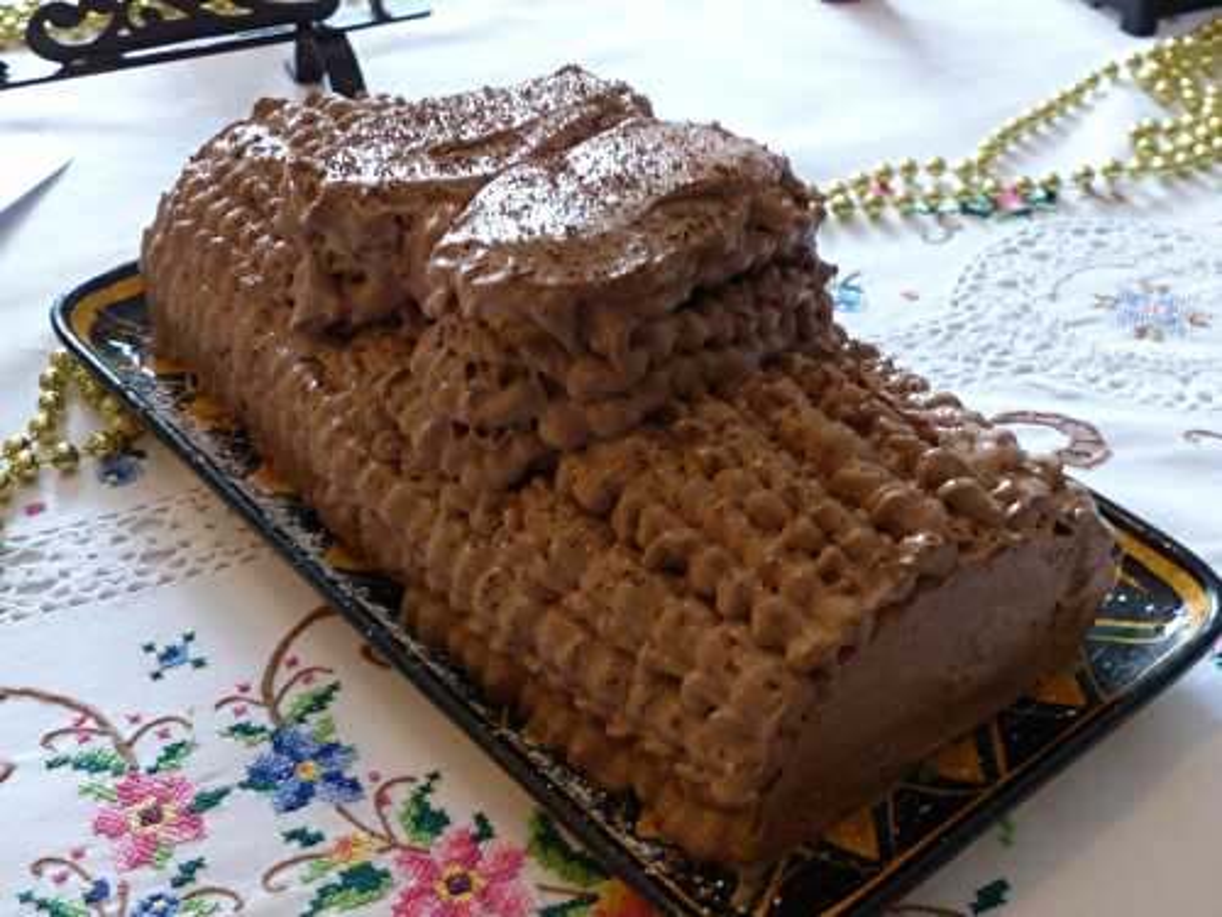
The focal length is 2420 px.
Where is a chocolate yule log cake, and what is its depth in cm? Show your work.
Position in the image: (619, 443)
Opposite edges: (208, 143), (1000, 707)
Apparent size = √((1000 - 208)² + (707 - 143)²) = 972 px
Physical size ≈ 25.0 cm
Depth = focal length × physical size / apparent size = 2420 × 25.0 / 972 = 62.2 cm
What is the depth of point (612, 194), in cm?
63.3
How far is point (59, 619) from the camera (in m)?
0.706
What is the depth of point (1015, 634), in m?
0.622
